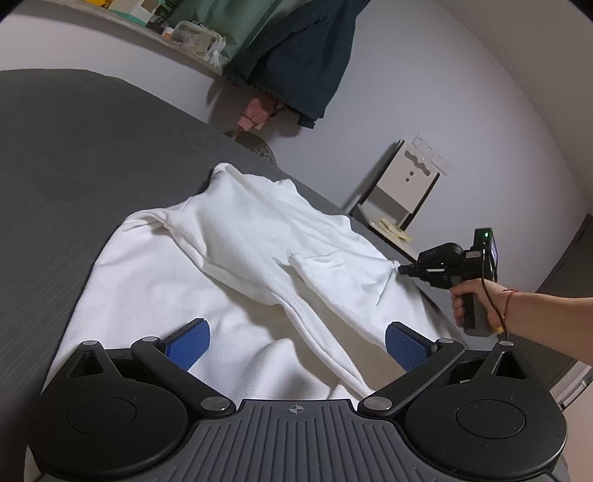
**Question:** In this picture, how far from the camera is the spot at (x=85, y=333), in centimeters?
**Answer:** Approx. 9.2 centimeters.

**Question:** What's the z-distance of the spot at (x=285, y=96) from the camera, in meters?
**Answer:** Approx. 1.160 meters.

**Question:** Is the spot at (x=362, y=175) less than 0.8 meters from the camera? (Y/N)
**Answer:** N.

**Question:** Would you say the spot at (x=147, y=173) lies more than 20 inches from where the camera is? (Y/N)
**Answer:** N.

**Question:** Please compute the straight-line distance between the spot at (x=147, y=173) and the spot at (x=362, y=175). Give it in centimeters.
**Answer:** Approx. 164.3 centimeters.

